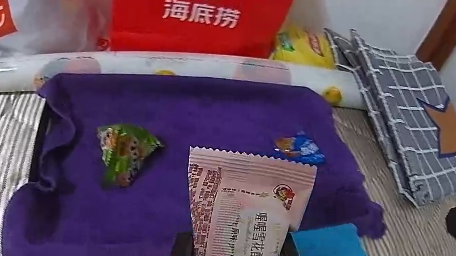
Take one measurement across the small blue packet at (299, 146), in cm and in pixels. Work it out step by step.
Real size ≈ 5.4 cm
Edge pixels: (275, 142), (319, 150)
Size in pixels = √((319 - 275)² + (150 - 142)²) = 45 px
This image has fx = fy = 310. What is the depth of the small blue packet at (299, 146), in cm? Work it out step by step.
Distance = focal length × real size / size in pixels = 310 × 5.4 / 45 = 37.2 cm
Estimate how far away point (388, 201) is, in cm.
37.9
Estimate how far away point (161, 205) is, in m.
0.28
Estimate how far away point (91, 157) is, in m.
0.29
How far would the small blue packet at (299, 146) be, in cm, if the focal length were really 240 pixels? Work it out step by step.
Distance = focal length × real size / size in pixels = 240 × 5.4 / 45 = 28.8 cm
